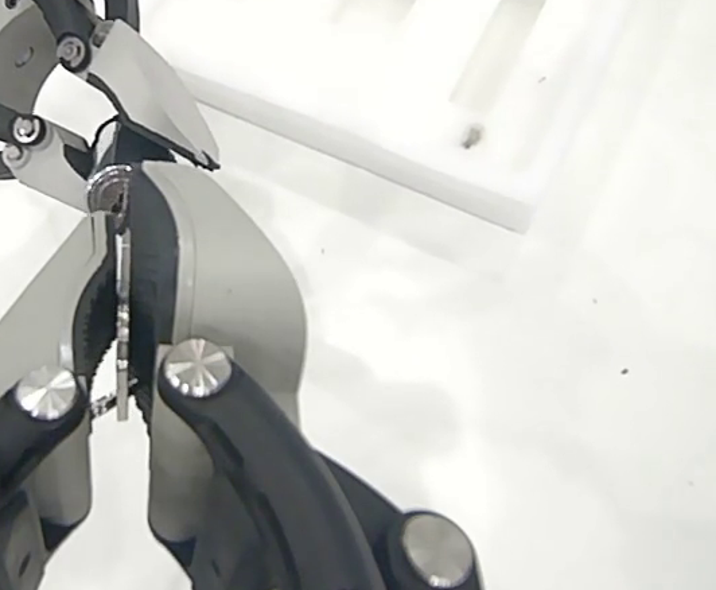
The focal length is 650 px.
<question>At what distance from the camera does the white foam tray at (424, 12) appear? I need it in centimeters. Format: JSON</question>
<answer>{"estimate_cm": 42.7}</answer>
<question>Is point (292, 434) in excess of 4 cm from the lens? Format: JSON</question>
<answer>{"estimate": true}</answer>
<question>At what distance from the camera does the key at (123, 309) appear? I need it in centimeters. Format: JSON</question>
<answer>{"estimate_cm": 10.9}</answer>
